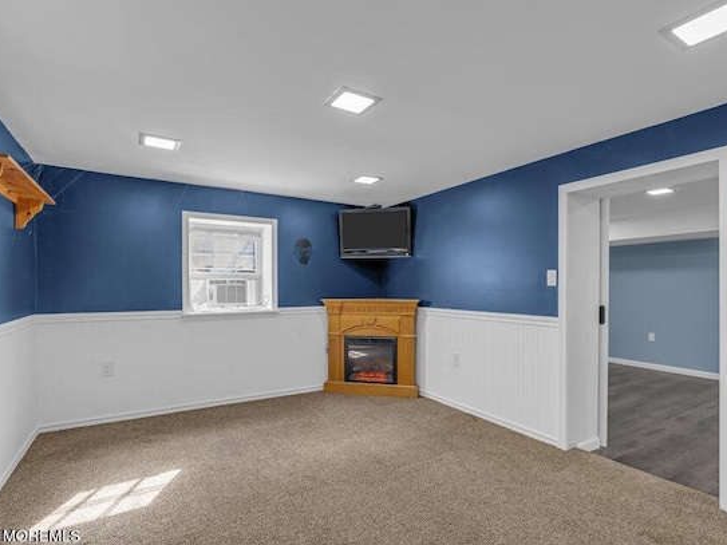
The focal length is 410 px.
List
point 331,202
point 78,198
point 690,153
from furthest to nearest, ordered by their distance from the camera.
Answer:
point 331,202
point 78,198
point 690,153

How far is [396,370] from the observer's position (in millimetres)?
4669

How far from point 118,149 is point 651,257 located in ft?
23.3

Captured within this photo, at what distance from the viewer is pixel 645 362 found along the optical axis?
6.18 m

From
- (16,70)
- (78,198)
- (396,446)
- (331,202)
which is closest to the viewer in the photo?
(16,70)

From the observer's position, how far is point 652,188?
2.87 metres

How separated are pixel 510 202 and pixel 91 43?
10.2 feet

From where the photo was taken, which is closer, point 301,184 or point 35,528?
point 35,528

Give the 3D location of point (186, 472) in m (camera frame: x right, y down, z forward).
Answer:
(-1.17, 1.33, 2.75)

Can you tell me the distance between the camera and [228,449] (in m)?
3.12

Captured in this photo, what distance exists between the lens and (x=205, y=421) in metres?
3.78

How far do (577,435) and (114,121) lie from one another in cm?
399

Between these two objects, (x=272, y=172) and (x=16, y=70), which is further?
(x=272, y=172)

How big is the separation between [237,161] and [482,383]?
2974mm

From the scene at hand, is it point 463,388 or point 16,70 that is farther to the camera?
point 463,388

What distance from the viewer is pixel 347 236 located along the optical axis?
4.95 metres

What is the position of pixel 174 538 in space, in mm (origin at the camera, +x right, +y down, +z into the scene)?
(-920, 1304, 2016)

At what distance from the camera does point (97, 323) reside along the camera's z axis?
376cm

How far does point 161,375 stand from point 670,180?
14.8 feet

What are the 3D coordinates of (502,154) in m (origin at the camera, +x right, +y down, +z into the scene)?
(1.11, -0.94, 3.23)

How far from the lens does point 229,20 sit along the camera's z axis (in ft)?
5.31

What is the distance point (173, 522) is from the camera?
2155 mm

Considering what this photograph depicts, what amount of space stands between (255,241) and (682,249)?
19.9 ft
